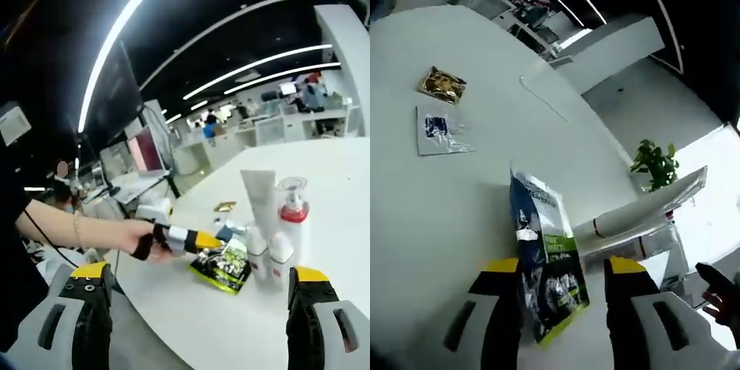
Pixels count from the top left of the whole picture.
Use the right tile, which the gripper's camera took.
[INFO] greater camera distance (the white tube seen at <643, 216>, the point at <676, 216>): point at <676, 216>
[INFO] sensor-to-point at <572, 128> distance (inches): 17
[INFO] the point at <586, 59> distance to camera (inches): 85
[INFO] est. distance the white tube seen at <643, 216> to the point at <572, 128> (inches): 13
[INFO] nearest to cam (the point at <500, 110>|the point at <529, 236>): point at <529, 236>
